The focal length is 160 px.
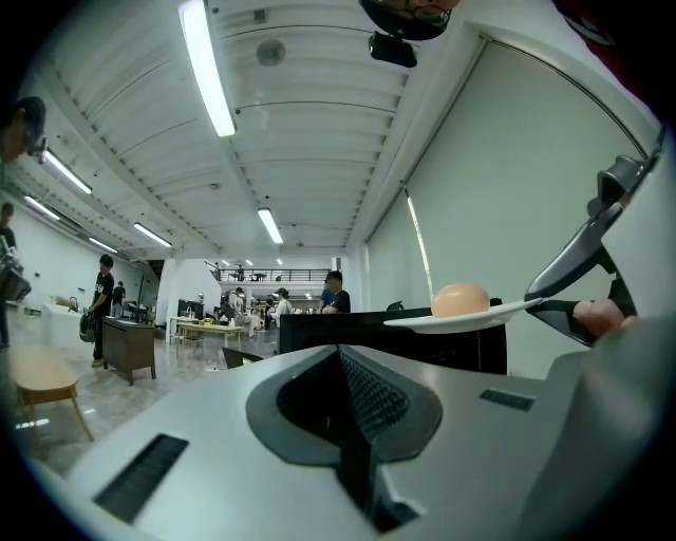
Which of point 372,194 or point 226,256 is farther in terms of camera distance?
point 226,256

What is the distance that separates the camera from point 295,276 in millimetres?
4077

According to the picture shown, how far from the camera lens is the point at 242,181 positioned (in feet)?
6.89

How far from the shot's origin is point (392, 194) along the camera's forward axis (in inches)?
87.02

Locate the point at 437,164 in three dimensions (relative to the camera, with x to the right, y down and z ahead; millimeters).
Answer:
(1051, -1087, 1332)

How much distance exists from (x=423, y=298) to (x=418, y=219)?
942 mm

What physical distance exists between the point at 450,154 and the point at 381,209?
1471mm

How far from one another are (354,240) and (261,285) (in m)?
2.62

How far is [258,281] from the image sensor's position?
12.832 ft

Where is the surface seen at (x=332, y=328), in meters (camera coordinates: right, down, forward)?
(-0.009, 0.101, 0.257)

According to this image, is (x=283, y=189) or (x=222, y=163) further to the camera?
(x=283, y=189)

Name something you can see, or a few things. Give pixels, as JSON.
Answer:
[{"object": "plate", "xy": [465, 320]}]

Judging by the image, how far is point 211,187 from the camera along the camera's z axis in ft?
6.90

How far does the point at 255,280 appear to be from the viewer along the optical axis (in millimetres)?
3902

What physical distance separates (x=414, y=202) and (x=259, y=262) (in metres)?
3.85

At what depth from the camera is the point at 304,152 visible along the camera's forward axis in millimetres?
1793

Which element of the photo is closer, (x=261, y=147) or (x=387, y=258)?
(x=261, y=147)

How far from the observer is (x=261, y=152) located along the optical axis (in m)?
1.73
